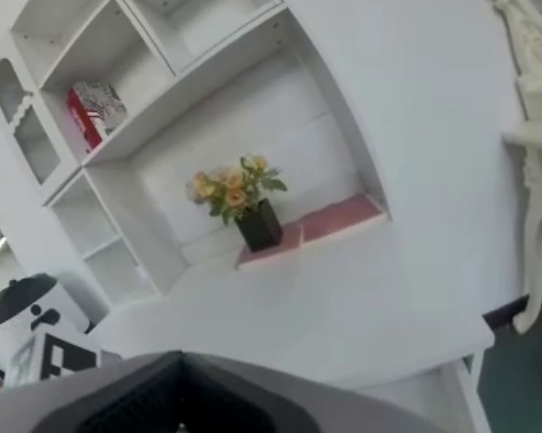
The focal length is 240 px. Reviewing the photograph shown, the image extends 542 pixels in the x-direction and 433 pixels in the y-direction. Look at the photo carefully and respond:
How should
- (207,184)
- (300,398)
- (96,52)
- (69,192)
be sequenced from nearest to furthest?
(300,398)
(207,184)
(96,52)
(69,192)

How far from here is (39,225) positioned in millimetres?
1017

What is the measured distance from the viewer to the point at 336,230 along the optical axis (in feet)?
2.077

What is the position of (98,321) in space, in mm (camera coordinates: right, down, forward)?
(-1060, 678, 1212)

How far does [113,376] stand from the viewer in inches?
2.66

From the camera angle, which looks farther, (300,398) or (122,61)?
(122,61)

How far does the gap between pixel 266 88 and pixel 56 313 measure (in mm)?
1329

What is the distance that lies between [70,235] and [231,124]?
28.77 inches

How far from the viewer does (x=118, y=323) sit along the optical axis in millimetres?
672

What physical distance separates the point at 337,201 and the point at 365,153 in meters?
0.250

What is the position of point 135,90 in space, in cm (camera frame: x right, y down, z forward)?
(-45.8, -47.5, 75.2)

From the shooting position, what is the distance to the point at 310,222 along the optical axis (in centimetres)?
75.8

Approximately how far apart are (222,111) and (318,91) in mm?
300

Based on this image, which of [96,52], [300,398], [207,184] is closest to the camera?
[300,398]

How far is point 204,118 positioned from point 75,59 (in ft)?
1.546

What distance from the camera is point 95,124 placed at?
0.627 m

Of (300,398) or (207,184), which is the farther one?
(207,184)

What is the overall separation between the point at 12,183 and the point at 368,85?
1.831 metres

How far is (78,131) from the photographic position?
63.8cm

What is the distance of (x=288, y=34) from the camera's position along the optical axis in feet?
1.991

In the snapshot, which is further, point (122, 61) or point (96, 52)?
point (122, 61)

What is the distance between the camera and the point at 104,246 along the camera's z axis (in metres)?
0.719

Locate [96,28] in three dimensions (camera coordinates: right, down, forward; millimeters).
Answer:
(-453, -572, 503)
